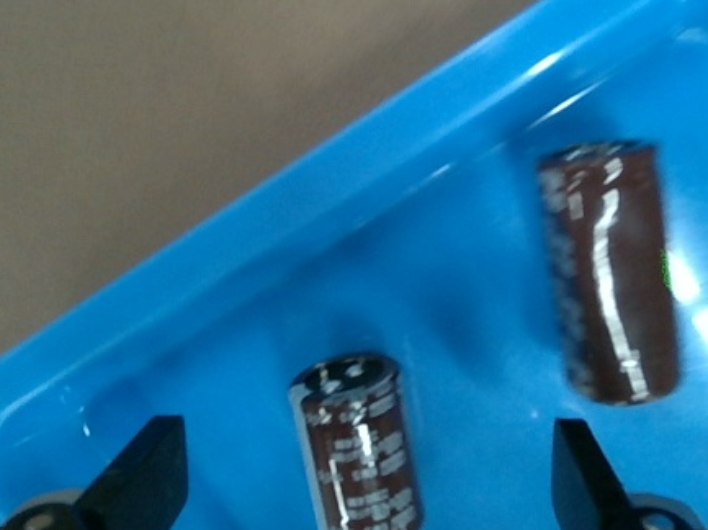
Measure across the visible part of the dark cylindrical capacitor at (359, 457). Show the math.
Physical size ≈ 2.6 cm
Endpoints: (307, 468), (408, 447)
Size in the image = √((408 - 307)² + (468 - 447)²) = 103 px
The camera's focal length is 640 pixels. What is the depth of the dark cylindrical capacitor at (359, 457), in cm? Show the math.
Depth = focal length · physical size / size in the image = 640 · 2.6 / 103 = 16.2 cm
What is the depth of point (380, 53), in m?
0.169
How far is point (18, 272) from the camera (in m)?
0.188
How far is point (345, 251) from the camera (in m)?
0.176
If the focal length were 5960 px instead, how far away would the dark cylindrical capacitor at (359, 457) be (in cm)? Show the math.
Depth = focal length · physical size / size in the image = 5960 · 2.6 / 103 = 150.4 cm
